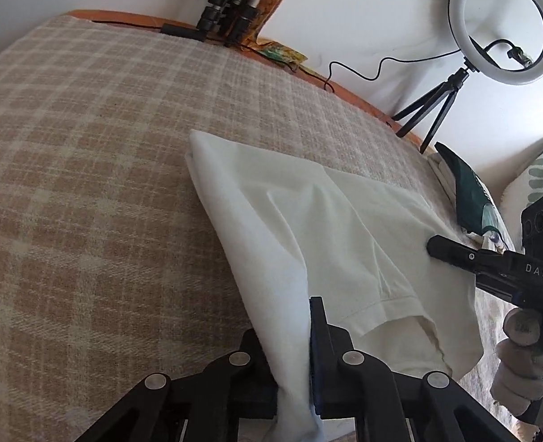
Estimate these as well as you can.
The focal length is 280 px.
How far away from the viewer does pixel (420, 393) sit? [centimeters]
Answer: 5.8 cm
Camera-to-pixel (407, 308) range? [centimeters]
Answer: 16.6 cm
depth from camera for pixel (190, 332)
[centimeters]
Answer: 13.0 cm
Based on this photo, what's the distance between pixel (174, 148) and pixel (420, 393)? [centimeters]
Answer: 20.6 cm
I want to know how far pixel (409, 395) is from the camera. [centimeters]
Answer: 5.9 cm
